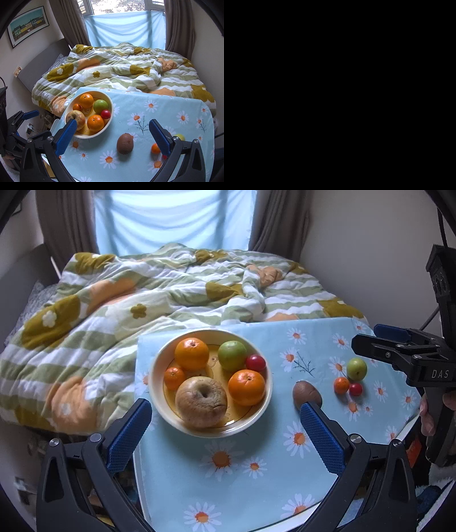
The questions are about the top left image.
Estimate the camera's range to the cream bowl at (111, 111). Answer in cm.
27.9 cm

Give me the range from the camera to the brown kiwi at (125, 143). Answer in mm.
208 mm

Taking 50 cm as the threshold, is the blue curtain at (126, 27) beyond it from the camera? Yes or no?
yes

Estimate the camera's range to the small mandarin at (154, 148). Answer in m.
0.186 m

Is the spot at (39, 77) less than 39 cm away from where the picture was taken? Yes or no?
no

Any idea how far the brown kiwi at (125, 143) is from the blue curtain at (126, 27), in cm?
146.3 cm

